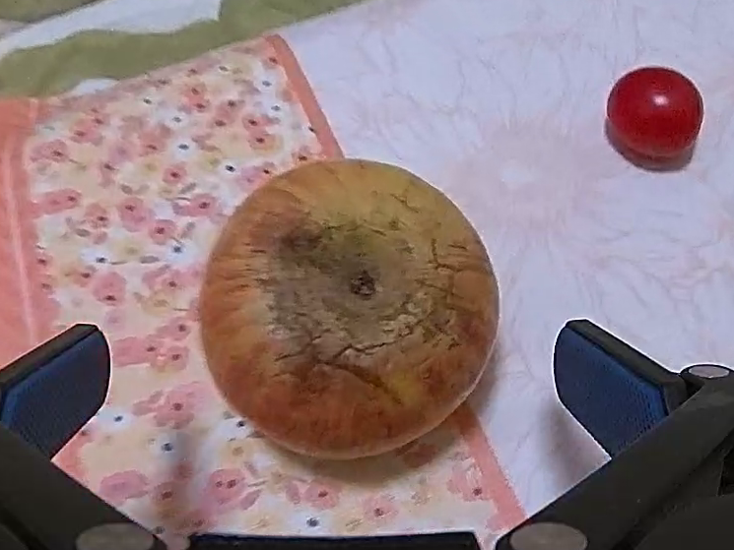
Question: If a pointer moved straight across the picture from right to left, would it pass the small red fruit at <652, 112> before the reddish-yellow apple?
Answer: yes

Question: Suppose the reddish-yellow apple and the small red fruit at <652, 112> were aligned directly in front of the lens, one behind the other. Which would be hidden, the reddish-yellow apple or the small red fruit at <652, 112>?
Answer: the small red fruit

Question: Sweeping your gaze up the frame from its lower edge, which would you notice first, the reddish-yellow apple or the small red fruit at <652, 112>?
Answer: the reddish-yellow apple

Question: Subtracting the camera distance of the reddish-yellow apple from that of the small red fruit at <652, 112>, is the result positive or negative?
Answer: positive

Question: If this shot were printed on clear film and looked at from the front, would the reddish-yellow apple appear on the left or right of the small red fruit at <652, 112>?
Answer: left

